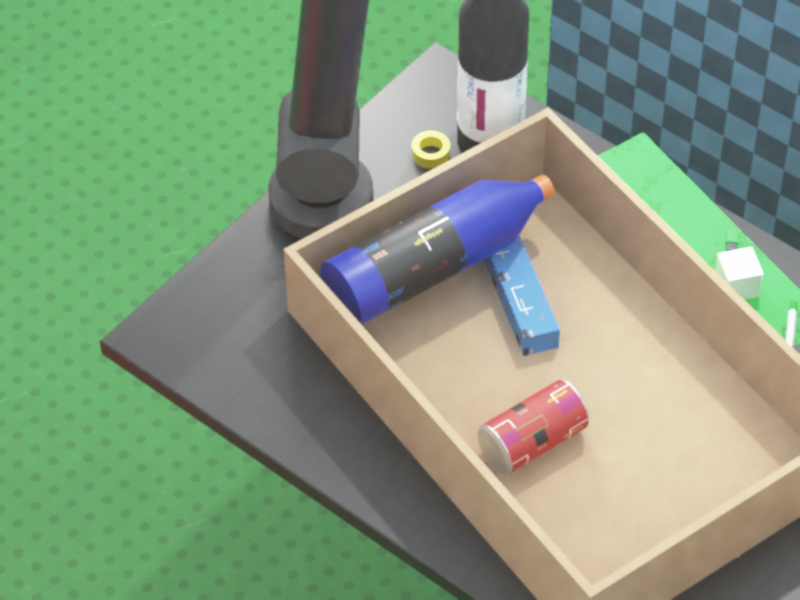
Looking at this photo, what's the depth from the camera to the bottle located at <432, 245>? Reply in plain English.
In this image, the depth of the bottle located at <432, 245> is roughly 2.9 m.
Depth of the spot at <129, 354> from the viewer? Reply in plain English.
From the lens, the spot at <129, 354> is about 3.0 m away.
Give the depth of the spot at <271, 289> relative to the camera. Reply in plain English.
The spot at <271, 289> appears at a camera distance of 3.1 m.
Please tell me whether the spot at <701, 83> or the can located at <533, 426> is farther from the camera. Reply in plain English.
Checking the spot at <701, 83> against the can located at <533, 426>, the farther from the camera turns out to be the spot at <701, 83>.
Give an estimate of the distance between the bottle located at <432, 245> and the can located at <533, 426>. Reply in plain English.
As the crow flies, the bottle located at <432, 245> to the can located at <533, 426> is 0.3 m.
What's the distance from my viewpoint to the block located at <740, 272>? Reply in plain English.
The block located at <740, 272> lies at roughly 3.0 m from the camera.
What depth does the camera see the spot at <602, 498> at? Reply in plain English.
The depth of the spot at <602, 498> is 2.9 m.
